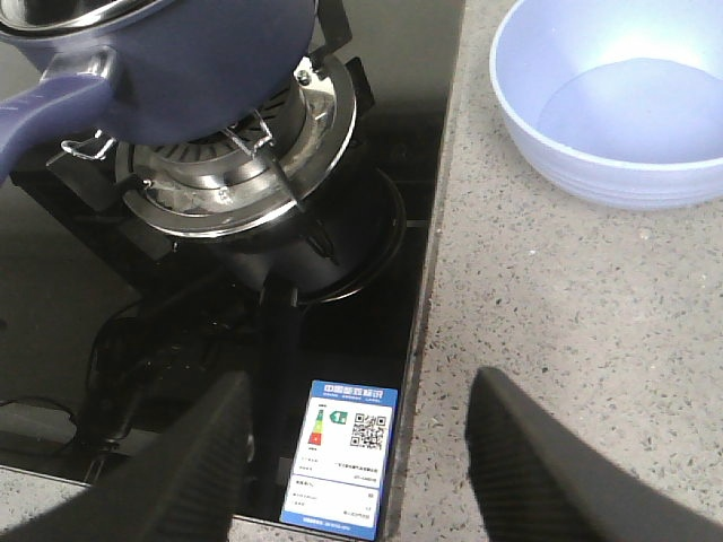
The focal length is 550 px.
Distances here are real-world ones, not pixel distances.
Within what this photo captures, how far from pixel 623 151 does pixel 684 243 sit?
6.1 centimetres

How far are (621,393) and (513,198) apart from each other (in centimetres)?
12.3

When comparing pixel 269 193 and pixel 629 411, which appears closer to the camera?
pixel 629 411

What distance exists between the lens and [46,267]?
38.7 centimetres

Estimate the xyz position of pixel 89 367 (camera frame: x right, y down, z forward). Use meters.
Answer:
(-0.164, 0.064, 0.331)

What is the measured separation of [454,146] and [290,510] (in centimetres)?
23.1

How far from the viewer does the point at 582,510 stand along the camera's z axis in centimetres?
6.7

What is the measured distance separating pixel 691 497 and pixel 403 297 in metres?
0.155

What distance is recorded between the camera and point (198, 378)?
0.309 metres

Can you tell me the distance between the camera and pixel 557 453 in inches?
3.18

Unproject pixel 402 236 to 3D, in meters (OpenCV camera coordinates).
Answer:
(0.022, -0.013, 0.324)

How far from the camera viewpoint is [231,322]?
12.72 inches

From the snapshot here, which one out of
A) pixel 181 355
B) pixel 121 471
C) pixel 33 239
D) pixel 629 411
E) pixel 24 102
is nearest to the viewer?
pixel 121 471

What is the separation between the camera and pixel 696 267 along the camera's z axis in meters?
0.275

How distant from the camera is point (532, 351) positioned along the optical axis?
0.898ft

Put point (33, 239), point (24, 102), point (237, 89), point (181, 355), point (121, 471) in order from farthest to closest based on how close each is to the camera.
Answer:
point (33, 239) → point (181, 355) → point (237, 89) → point (24, 102) → point (121, 471)

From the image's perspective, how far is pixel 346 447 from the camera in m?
0.267

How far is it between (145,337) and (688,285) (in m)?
0.297

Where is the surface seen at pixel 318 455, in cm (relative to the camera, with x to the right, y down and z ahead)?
(-2.3, 9.5, 26.9)

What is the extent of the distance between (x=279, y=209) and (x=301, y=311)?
0.239 feet

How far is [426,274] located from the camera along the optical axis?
0.311 metres

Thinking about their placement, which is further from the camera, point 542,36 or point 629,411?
point 542,36

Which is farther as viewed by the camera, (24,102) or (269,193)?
(269,193)
